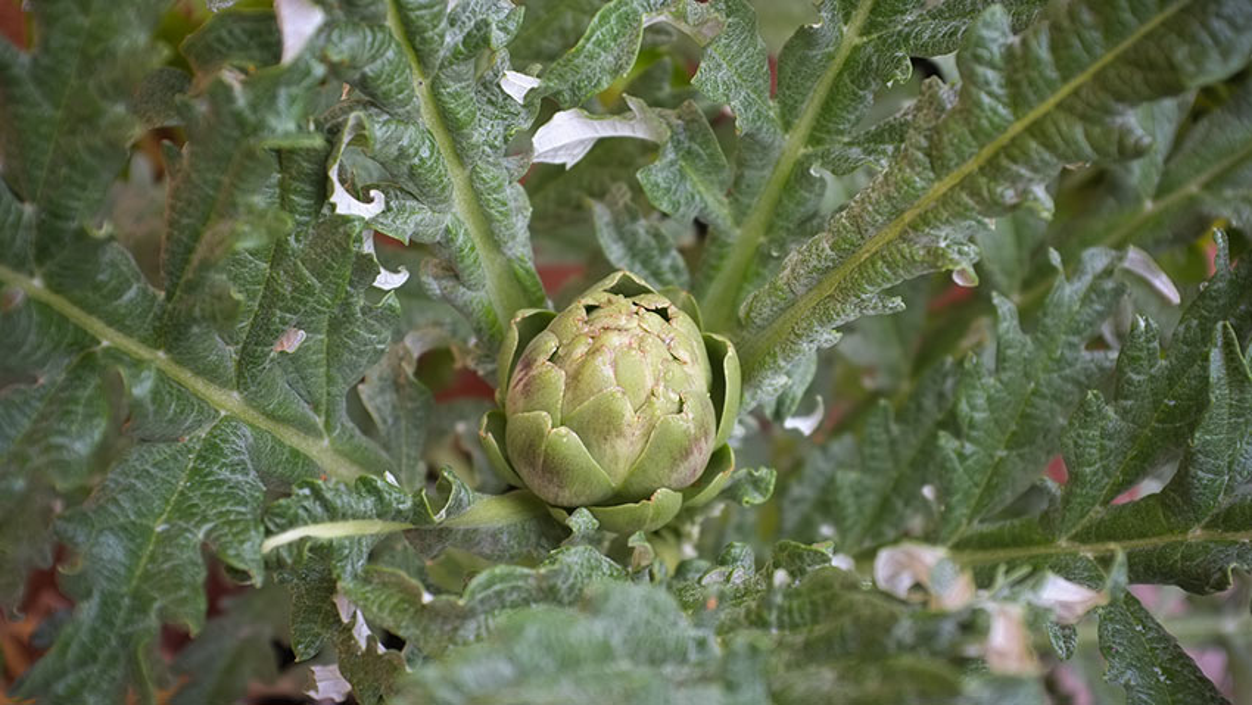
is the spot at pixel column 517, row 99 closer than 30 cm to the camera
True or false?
false

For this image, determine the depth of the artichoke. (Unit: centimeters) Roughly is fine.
Close to 60 cm.

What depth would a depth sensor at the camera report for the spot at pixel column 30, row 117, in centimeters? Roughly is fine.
It's roughly 54 cm from the lens.

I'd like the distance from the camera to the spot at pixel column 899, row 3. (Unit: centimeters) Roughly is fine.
Depth: 65 cm.

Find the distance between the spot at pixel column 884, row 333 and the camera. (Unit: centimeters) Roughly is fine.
Looks like 86 cm.

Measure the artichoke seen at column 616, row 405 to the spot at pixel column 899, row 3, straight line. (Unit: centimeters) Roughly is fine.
~19 cm

